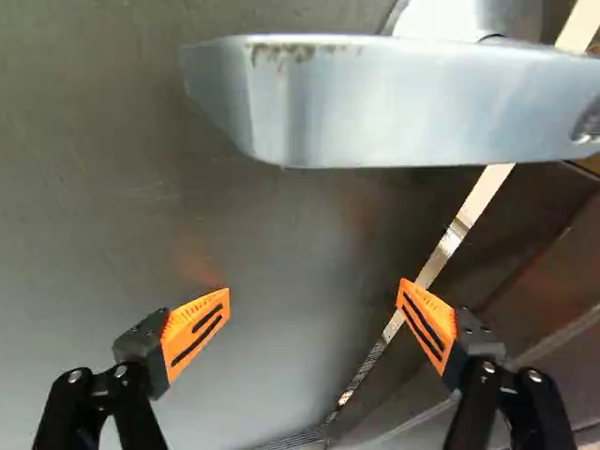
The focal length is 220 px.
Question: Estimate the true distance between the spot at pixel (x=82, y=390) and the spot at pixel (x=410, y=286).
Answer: 0.185 meters

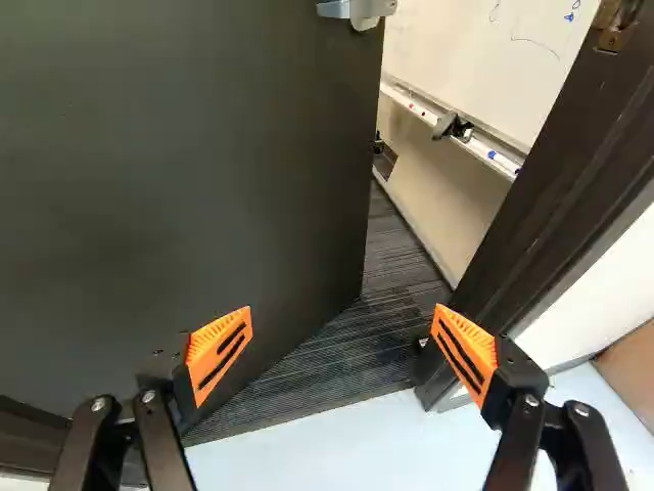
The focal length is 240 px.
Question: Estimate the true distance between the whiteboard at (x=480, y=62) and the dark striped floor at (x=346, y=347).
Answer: 1.091 meters

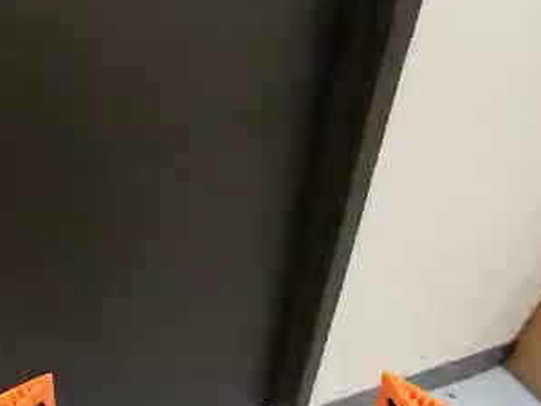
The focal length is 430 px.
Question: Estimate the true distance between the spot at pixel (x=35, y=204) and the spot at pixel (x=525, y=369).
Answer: 1.333 meters

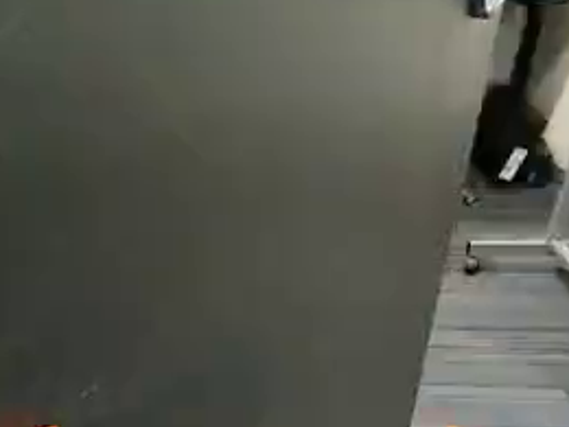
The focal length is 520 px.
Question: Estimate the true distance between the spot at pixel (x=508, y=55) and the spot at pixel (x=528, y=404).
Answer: 2.035 meters

